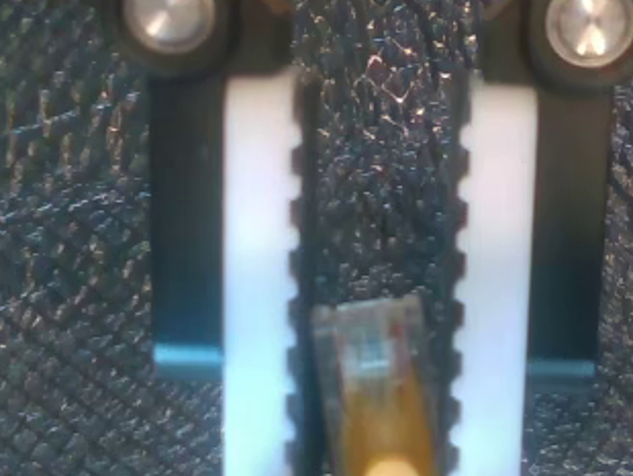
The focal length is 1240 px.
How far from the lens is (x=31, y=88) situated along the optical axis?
492mm

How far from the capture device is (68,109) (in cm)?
49.0

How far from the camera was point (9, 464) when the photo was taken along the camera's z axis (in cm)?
46.3

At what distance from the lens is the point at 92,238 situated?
1.570ft

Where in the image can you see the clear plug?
[372, 350]

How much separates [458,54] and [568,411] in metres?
0.14

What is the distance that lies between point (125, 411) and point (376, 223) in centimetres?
11.6

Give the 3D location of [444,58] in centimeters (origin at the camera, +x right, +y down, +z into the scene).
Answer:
(4.9, -6.9, 48.0)

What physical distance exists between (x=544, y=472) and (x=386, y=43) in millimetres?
174

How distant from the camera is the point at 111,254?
47.7 centimetres

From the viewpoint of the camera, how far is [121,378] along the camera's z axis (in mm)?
466

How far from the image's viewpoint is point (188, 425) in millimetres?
459

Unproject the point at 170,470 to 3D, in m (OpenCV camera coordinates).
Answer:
(-0.053, 0.085, 0.456)

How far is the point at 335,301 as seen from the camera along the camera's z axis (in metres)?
0.47

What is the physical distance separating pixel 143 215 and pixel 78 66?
0.211ft
